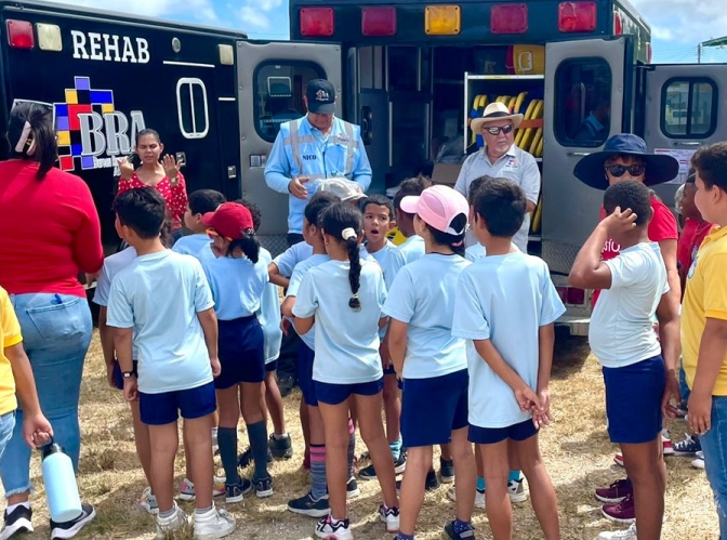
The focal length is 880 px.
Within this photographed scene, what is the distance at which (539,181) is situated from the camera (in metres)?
5.72

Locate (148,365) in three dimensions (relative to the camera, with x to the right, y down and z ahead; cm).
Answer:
(-90, 40, 384)

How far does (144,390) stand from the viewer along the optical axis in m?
3.88

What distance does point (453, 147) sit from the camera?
313 inches

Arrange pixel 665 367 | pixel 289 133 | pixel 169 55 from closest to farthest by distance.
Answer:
pixel 665 367 < pixel 289 133 < pixel 169 55

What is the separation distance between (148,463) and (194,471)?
0.24m

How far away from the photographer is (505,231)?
3.29 metres

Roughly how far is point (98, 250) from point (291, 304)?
36.2 inches

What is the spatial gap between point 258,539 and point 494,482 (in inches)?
50.8

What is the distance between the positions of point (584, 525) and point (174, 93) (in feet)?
17.4

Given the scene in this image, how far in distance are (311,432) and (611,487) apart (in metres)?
1.50

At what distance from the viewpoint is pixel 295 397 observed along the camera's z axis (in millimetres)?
6218

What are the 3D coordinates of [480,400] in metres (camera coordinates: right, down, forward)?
(0.45, 0.51, 3.35)

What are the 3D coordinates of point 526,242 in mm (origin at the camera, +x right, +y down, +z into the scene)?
(1071, -178, 5676)

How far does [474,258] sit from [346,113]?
3.58m

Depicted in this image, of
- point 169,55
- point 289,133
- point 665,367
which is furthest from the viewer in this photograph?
point 169,55

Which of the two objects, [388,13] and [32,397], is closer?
[32,397]

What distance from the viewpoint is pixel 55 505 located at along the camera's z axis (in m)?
3.52

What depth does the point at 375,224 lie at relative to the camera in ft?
13.6

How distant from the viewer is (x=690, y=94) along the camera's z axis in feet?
26.2

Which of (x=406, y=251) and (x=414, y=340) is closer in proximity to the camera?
(x=414, y=340)

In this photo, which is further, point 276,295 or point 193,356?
point 276,295

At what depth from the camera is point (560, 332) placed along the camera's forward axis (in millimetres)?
6558
